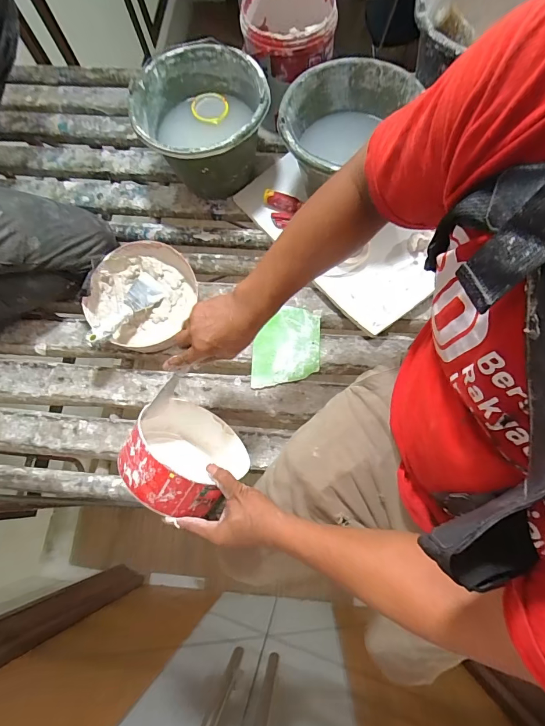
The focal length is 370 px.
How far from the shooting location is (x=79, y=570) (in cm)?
198.3

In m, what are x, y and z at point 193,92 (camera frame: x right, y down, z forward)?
(-0.150, -0.521, 0.745)

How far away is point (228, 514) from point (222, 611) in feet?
4.747

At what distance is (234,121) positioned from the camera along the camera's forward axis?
2.448 ft

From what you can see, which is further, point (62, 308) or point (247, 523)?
point (62, 308)

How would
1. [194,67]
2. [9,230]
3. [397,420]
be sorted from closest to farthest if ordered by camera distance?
[397,420]
[9,230]
[194,67]

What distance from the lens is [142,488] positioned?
0.494 m

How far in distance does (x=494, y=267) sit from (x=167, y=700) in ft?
4.282

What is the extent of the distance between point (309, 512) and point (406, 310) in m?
0.402

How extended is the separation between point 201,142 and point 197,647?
1528 millimetres

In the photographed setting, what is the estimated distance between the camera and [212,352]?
0.512 metres

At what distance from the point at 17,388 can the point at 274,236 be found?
0.567m

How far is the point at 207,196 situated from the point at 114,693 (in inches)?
52.50

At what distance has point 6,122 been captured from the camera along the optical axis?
0.865 meters

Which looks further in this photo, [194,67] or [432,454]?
[194,67]

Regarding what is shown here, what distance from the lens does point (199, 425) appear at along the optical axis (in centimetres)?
64.0

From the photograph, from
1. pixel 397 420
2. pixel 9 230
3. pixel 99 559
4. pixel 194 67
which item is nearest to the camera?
pixel 397 420

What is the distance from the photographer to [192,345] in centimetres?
50.6

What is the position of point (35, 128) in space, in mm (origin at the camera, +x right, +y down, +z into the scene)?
(-527, -520, 871)

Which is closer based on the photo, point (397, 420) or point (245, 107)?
point (397, 420)

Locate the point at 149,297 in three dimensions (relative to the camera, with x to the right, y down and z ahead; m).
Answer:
(-0.231, -0.123, 0.723)

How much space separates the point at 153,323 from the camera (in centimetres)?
73.0

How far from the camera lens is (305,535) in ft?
1.419
